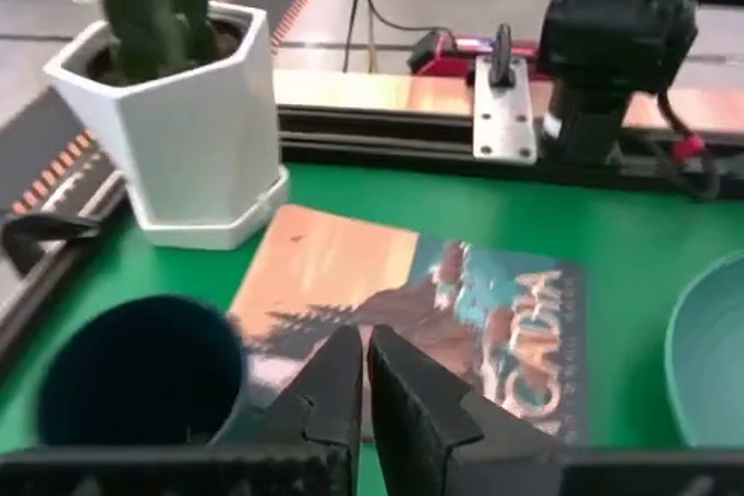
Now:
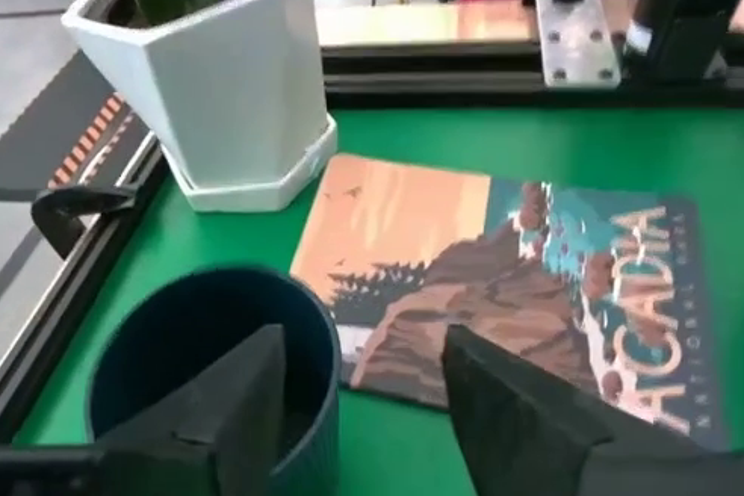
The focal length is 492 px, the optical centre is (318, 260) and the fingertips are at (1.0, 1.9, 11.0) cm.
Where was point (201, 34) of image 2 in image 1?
[170, 93]
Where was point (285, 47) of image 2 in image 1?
[243, 109]
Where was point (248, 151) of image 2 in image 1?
[204, 195]
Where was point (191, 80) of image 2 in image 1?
[157, 131]
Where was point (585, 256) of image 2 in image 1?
[490, 309]
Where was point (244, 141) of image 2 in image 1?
[201, 186]
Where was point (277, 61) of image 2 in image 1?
[235, 121]
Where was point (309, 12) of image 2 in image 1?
[267, 79]
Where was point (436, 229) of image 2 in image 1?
[366, 277]
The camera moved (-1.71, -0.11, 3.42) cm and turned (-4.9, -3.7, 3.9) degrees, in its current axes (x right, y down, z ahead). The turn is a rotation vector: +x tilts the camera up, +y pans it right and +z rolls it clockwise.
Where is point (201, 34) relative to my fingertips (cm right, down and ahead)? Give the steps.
In image 1: (170, 93)
Lens distortion: small, but there's too little parallax to triangulate reliably
Depth ≈ 24.0 cm
Right of the camera = (x − centre x) × depth / focal length = (201 − 318) × 24.0 / 492 = -5.7 cm
Down from the camera = (y − centre y) × depth / focal length = (34 − 260) × 24.0 / 492 = -11.0 cm
From the fingertips = (right, down, depth) − fingertips = (-5.7, -11.0, 24.0) − (1.0, 1.9, 11.0) = (-6.7, -12.9, 13.0) cm
Between the fingers? no
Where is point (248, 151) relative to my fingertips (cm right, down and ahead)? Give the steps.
In image 1: (204, 195)
Lens distortion: small
Without the rotation = (204, 195) rotated by (4.9, 3.7, -3.9) degrees = (230, 160)
Parallax in x = 230 − 248 = -18 px
Pixels from centre = 230 − 318 = -88 px
Depth = (focal length × move right − pixels from centre × move ahead) / parallax = (492 × (-1.71) − (-88) × 3.42) / (-18) = (-841.32 − (-300.96)) / (-18) = -540.36 / (-18) = 30.0 cm
Right of the camera = (x − centre x) × depth / focal length = (248 − 318) × 30.0 / 492 = -4.3 cm
Down from the camera = (y − centre y) × depth / focal length = (151 − 260) × 30.0 / 492 = -6.6 cm
From the fingertips = (right, down, depth) − fingertips = (-4.3, -6.6, 30.0) − (1.0, 1.9, 11.0) = (-5.3, -8.5, 19.0) cm
Between the fingers? no
